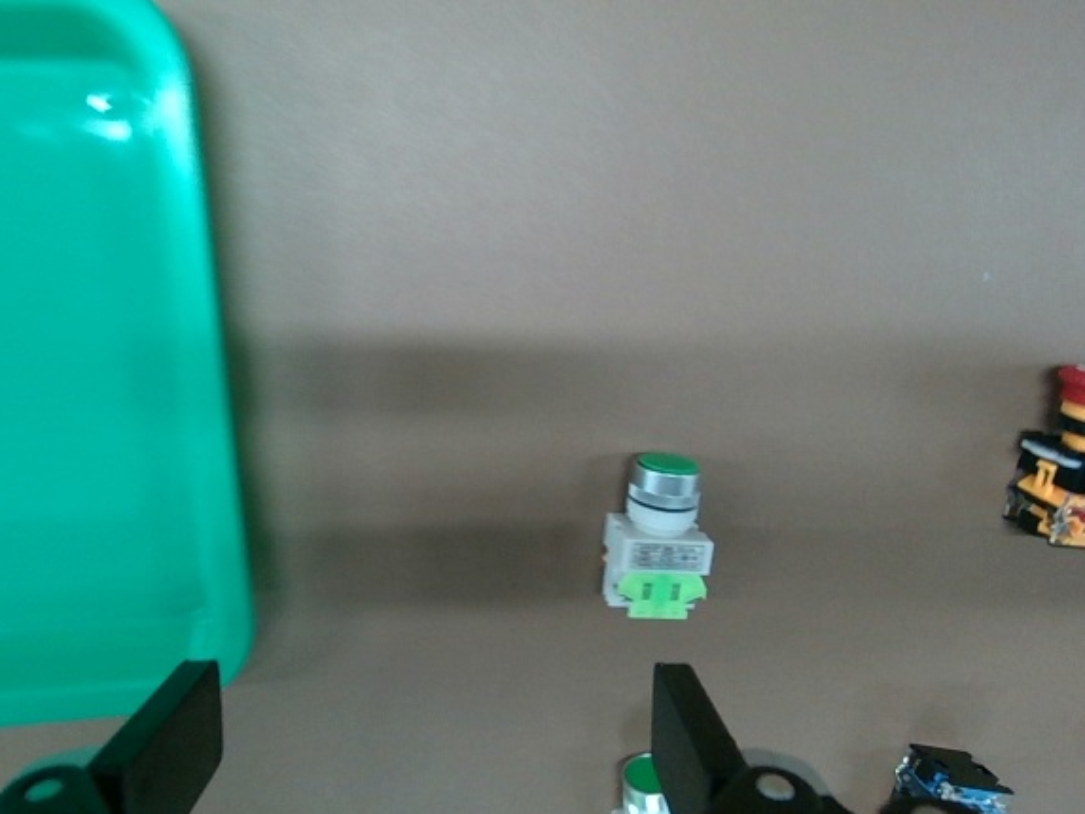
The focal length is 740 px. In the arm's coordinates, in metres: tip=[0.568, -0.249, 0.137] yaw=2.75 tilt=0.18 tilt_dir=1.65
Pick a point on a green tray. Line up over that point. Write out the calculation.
Green tray: pixel (59, 553)
Going straight down, the gripper lands at: (430, 469)
Offset right in the image ≈ -0.150 m
Offset up in the image ≈ -0.027 m
Image right, in the arm's axes = (cos(yaw), sin(yaw)) = (cos(2.75), sin(2.75)) = (-0.924, 0.382)
Image up, in the arm's axes = (-sin(yaw), cos(yaw)) = (-0.382, -0.924)
Move = offset right × image right + offset up × image up = -0.150 × (-0.924, 0.382) + (-0.027) × (-0.382, -0.924) = (0.149, -0.032) m
New position = tip + move = (0.568, -0.249) + (0.149, -0.032) = (0.717, -0.281) m
Length of the move = √(0.149² + (-0.032)²) = 0.152 m
Lined up before the move (within 0.02 m)? 0.152 ≥ 0.02, so no
